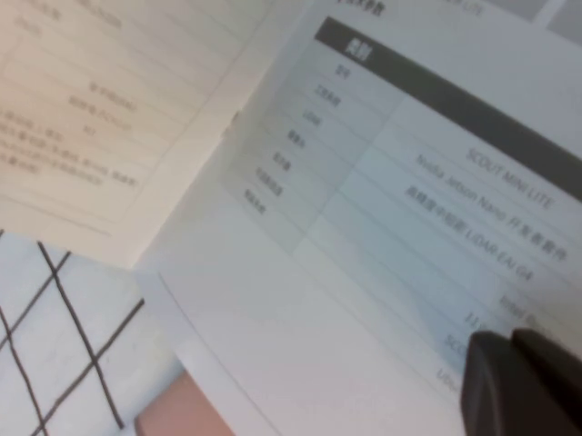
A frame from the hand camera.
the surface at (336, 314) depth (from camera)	16.0 cm
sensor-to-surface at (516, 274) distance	13.4 cm
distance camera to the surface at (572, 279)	12.7 cm
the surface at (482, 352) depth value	10.7 cm
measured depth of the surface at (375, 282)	15.5 cm
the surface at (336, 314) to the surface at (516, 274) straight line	5.0 cm
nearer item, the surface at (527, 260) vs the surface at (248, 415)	the surface at (527, 260)
